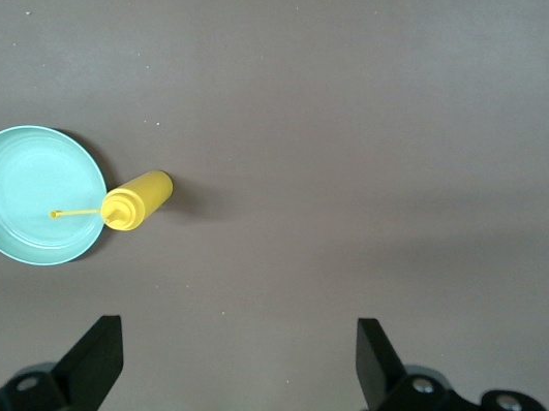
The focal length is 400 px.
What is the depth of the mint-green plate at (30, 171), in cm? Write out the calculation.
Physical span ≈ 19.6 cm
Edges: (35, 126), (35, 263)
Span in the image = 263 - 126 = 137 px
Distance from the camera = focal length * physical span / span in the image = 400 * 19.6 / 137 = 57.2 cm
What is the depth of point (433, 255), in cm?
58.2
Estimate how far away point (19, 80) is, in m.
0.547
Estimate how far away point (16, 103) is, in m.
0.553
